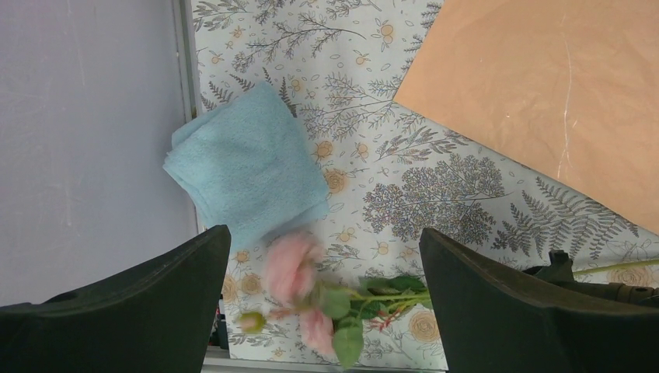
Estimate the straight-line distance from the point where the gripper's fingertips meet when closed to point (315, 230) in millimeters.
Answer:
259

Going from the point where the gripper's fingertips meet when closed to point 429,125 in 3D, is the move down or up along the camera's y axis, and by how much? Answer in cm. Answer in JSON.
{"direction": "up", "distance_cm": 9.0}

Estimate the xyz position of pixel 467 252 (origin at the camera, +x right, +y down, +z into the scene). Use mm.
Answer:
(45, 20, 110)

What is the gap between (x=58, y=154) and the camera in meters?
0.289

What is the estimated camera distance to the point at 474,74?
34.9cm

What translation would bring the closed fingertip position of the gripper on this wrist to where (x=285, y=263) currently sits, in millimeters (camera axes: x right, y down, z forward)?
(-48, 61, 219)

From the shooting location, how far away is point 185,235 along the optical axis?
45.1 cm

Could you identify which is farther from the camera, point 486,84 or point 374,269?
point 374,269

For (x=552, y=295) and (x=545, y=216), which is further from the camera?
(x=545, y=216)

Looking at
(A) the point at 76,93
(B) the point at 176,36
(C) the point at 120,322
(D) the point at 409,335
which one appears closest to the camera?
(C) the point at 120,322

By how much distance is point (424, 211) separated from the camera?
378 mm

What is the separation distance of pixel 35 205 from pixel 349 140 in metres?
0.295

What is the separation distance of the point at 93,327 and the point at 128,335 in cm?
1.3

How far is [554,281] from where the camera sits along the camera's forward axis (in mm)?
262

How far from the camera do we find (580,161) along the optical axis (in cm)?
33.5

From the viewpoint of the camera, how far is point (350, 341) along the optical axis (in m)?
0.372

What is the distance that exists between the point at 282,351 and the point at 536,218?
1.134 ft

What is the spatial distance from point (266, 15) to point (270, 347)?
0.414 meters

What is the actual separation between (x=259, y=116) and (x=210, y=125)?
0.057 m

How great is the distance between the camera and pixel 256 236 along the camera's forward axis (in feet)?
1.240

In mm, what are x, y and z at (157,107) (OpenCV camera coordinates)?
(-214, -102, 408)

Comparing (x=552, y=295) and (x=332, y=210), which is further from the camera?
(x=332, y=210)

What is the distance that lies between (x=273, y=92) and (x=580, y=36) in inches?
12.48

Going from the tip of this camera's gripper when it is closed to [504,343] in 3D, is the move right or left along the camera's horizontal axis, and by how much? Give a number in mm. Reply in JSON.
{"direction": "right", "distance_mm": 43}

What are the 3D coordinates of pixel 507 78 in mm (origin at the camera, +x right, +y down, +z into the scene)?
(182, -115, 342)

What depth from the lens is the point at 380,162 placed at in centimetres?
38.1

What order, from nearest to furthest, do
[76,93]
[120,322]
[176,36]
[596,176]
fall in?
[120,322] < [76,93] < [596,176] < [176,36]
